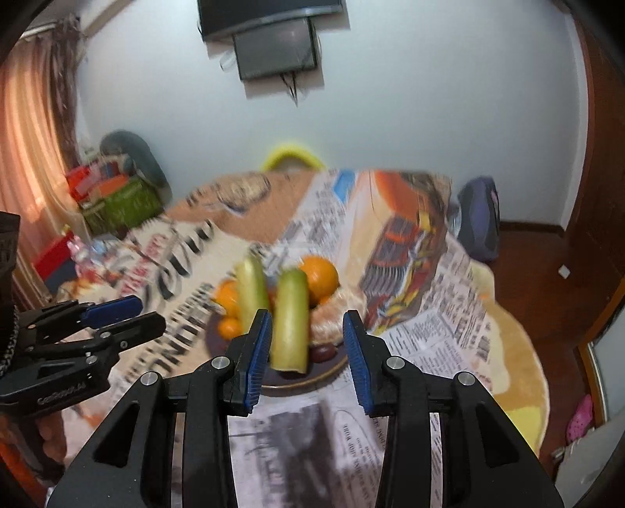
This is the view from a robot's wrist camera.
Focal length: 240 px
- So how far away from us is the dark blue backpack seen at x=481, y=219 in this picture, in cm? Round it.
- Somewhere near 101 cm.
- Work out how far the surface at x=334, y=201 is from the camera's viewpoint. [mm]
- That's 491 mm.
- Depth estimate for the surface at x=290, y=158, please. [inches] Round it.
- Approximately 49 in.
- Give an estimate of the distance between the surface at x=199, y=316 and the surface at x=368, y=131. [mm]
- That's roughly 1192 mm.
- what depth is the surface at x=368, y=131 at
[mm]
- About 1110 mm from the camera.
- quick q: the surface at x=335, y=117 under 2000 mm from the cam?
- yes
